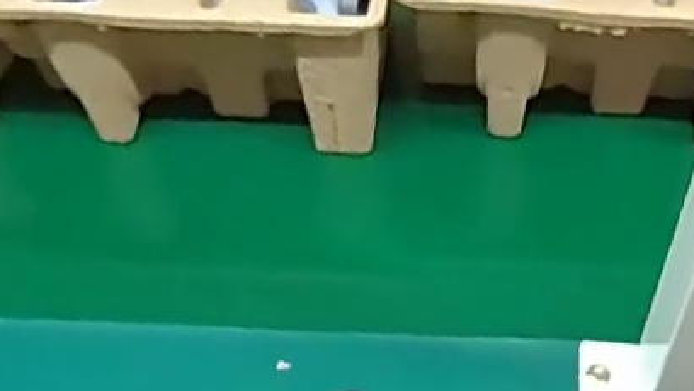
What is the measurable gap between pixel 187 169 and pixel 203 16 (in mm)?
131

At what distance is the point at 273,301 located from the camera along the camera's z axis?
2.066 ft

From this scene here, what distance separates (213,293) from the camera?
0.630 meters

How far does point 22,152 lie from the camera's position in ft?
2.014

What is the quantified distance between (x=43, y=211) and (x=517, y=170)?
0.935 ft

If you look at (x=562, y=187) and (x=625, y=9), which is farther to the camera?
(x=562, y=187)

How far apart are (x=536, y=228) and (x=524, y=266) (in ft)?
0.082

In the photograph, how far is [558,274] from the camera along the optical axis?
0.614 metres

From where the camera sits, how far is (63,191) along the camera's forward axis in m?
0.613

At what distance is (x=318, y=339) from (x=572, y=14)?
0.688 ft

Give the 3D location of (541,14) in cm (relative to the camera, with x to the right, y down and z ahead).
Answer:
(10.0, -9.2, 50.3)

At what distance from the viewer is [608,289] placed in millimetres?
606

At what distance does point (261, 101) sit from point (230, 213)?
0.239 feet

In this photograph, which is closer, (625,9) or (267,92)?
(625,9)

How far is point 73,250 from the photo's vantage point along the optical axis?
619 mm

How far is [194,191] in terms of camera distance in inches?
24.36

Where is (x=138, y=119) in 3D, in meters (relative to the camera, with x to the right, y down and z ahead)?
(-0.120, -0.043, 0.606)

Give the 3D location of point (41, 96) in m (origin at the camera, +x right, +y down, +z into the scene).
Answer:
(-0.177, -0.058, 0.620)

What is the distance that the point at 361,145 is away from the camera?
58.1 cm

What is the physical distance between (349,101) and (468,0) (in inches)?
3.48
